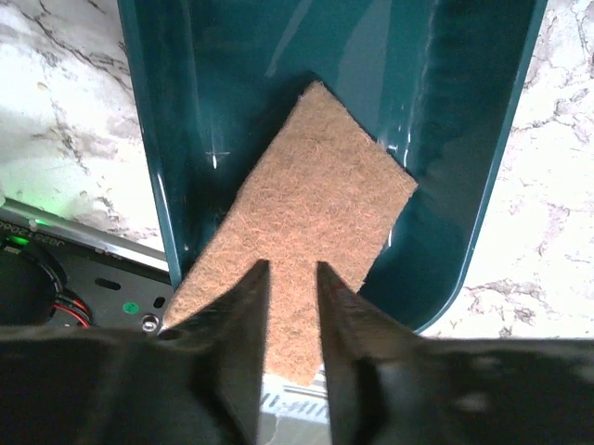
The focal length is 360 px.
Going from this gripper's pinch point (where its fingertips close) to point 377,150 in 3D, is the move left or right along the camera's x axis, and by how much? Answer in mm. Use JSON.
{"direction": "right", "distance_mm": 56}

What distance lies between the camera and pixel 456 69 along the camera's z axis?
194 mm

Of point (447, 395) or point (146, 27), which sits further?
point (146, 27)

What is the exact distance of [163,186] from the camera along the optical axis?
152 millimetres

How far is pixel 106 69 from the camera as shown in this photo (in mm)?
185

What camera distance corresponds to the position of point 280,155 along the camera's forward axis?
7.63 inches

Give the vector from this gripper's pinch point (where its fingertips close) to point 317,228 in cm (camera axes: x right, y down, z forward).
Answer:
(1.8, -1.5, 5.9)

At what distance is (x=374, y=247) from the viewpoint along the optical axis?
0.230 meters

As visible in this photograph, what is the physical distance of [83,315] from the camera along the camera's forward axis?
229 mm

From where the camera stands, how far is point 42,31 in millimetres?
173

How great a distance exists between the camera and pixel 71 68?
182 millimetres

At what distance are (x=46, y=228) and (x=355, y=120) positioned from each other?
198 millimetres

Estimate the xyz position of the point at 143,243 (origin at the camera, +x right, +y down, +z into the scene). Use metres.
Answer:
(-0.100, 0.013, 0.237)

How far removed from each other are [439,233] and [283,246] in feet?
0.330

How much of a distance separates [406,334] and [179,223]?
130 millimetres

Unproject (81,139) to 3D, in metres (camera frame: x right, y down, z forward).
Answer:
(-0.119, -0.047, 0.199)

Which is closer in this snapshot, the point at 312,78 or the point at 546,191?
the point at 312,78

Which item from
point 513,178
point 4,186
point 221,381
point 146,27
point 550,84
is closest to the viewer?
point 221,381

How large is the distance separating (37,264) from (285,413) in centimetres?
25.6

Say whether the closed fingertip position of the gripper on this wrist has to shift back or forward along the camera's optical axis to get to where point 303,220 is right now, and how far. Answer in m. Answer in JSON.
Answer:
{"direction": "forward", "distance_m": 0.054}

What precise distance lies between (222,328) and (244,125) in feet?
0.499

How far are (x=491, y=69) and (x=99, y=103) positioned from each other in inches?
7.87

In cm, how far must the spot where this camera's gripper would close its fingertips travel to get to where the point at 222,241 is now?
4.6

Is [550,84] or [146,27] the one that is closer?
[146,27]

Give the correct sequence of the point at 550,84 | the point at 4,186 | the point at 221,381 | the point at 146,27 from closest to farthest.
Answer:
the point at 221,381 < the point at 146,27 < the point at 4,186 < the point at 550,84

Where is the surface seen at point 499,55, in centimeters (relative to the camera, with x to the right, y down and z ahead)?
(9.5, -7.9, 16.8)

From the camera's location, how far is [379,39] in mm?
199
